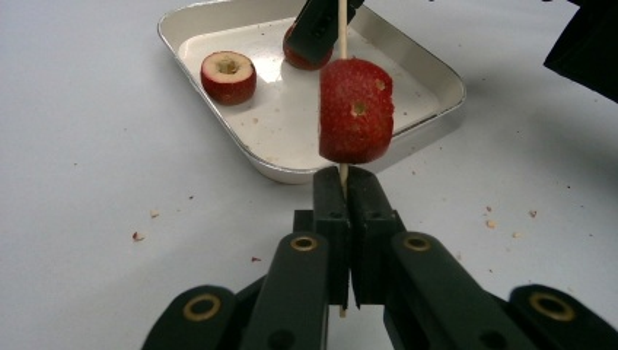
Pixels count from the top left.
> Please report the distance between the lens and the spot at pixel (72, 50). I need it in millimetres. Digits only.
186
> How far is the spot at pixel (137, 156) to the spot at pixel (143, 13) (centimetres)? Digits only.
13.3
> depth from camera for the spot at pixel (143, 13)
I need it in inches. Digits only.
8.7
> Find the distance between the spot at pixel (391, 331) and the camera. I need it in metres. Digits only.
0.071
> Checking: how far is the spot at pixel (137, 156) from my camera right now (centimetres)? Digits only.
14.7
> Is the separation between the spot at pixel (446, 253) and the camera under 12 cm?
yes
